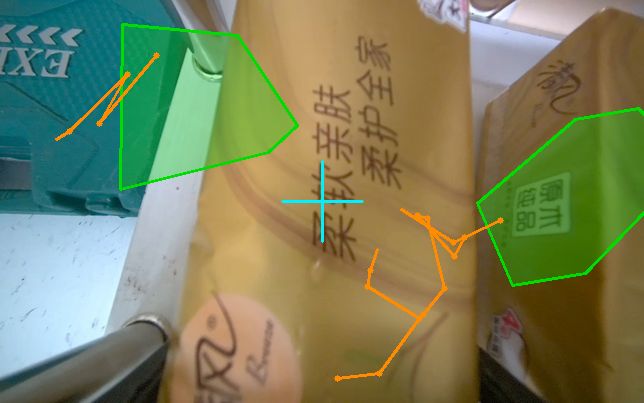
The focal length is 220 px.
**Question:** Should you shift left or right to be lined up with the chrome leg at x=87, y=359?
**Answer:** left

